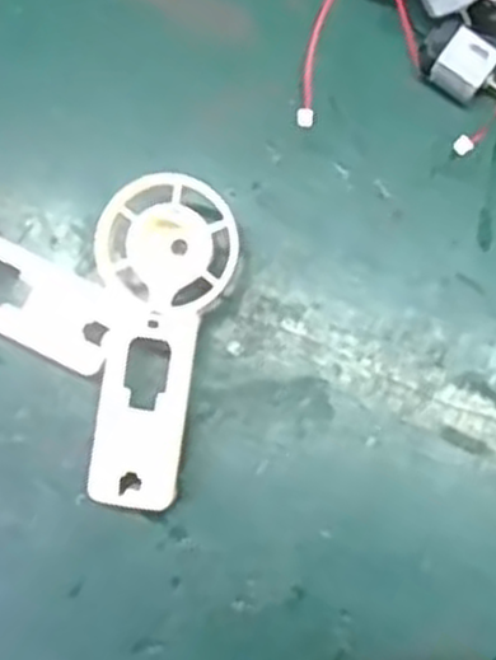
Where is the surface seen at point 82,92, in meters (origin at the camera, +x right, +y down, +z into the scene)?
(-0.054, -0.078, 0.326)

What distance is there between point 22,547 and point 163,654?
0.052 metres

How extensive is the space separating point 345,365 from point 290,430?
26mm

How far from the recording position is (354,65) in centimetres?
31.7

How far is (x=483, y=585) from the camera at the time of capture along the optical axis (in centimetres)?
29.5

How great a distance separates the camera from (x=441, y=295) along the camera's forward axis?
0.307m

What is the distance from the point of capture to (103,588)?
30.4 centimetres

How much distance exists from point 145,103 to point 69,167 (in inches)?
1.26

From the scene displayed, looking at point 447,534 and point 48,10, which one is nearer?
point 447,534

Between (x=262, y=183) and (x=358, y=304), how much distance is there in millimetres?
49

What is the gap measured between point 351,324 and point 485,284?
0.043 metres

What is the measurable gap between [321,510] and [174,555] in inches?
1.77

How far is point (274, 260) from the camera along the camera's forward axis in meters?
0.314

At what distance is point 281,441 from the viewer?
1.004ft

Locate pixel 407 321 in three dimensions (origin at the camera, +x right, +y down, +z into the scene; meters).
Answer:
(0.049, -0.003, 0.308)

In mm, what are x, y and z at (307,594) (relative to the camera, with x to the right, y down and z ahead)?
(18, 77, 299)

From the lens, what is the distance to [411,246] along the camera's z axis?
310mm

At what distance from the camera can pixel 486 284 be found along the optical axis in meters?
0.307

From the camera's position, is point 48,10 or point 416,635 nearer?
point 416,635

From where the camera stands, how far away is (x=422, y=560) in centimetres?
29.7
